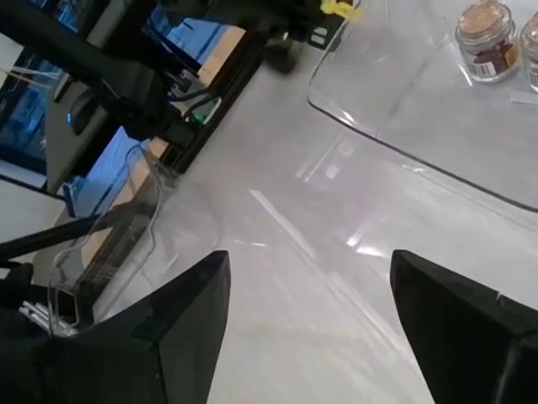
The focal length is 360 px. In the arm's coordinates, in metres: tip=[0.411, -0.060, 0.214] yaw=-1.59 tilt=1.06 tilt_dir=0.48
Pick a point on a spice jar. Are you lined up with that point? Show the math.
Spice jar: at (487, 24)
Where the gripper would land, going straight down: (496, 347)
Offset right in the picture ≈ 0.068 m (measured parallel to the ground, though from here the point appears left of the landing spot)
Offset up in the picture ≈ 0.217 m
Picture right, in the arm's axes = (cos(yaw), sin(yaw)) = (cos(-1.59), sin(-1.59)) = (-0.019, -1.000)
Picture up, in the arm's axes = (-sin(yaw), cos(yaw)) = (1.000, -0.019)
Move = offset right × picture right + offset up × picture up = 0.068 × (-0.019, -1.000) + 0.217 × (1.000, -0.019) = (0.216, -0.072) m
Target = tip + move = (0.411, -0.060) + (0.216, -0.072) = (0.627, -0.132) m
Length of the move = √(0.216² + (-0.072)²) = 0.228 m
Lined up (within 0.02 m)? 0.228 ≥ 0.02, so no
